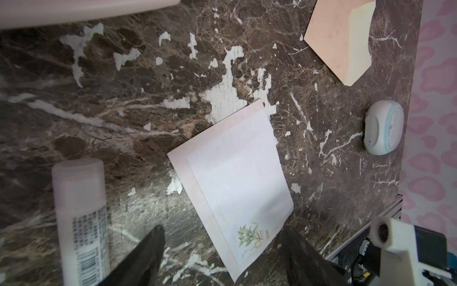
Prompt: To get the glue stick seen at (79, 218) over to the pale clock seen at (383, 127), would it have to go right or left in the image?
Response: right

Prompt: To place the glue stick seen at (79, 218) at the peach envelope seen at (333, 39), which direction across the image would it travel, left or right?
Response: right

Prompt: Is the pale clock seen at (383, 127) narrow enough to grasp if the fingers open to 5 centimeters?
Response: no

